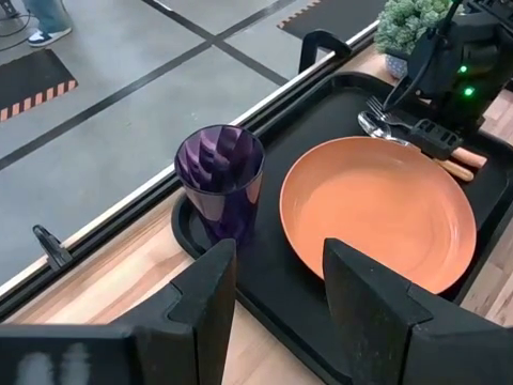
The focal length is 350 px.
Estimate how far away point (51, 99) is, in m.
2.010
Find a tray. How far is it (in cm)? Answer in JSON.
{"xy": [282, 294], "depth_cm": 43.3}
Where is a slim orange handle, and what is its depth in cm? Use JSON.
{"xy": [469, 158], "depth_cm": 52.6}
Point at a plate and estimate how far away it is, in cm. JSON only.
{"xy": [370, 196], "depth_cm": 50.5}
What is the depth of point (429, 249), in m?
0.451
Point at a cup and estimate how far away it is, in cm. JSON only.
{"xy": [220, 154], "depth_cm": 37.8}
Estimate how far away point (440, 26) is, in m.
0.357
